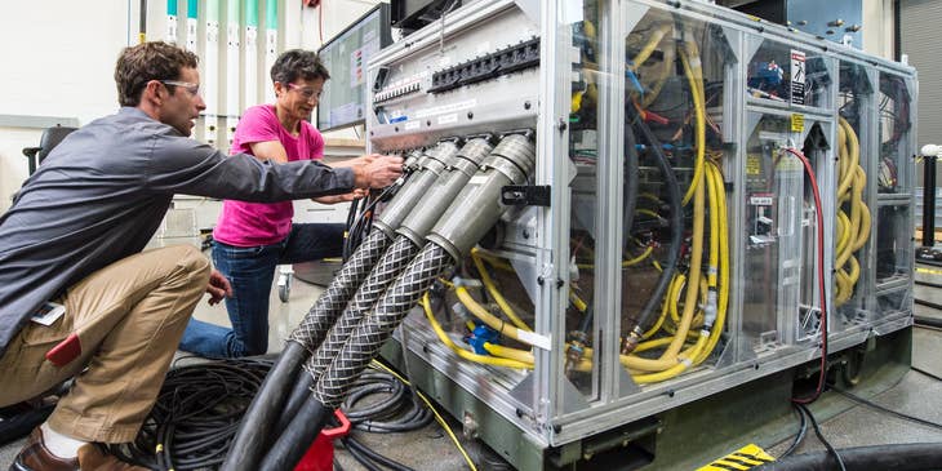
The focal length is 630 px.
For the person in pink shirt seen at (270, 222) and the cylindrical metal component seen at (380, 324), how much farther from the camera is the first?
1.05 m.
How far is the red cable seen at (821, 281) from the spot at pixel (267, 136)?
2.29 m.
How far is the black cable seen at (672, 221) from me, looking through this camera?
2.09 m.
